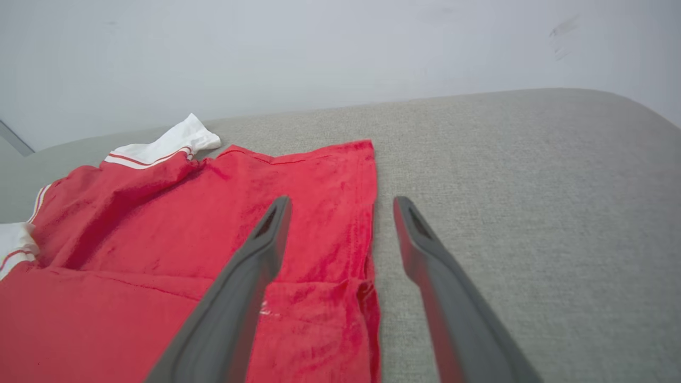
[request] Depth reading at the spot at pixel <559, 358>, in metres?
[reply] I'd estimate 0.124 m.
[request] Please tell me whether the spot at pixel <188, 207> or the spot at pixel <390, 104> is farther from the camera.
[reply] The spot at pixel <390, 104> lies farther out.
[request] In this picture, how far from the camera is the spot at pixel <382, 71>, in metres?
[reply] Maybe 0.517 m.
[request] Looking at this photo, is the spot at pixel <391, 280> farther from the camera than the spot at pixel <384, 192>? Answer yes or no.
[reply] no
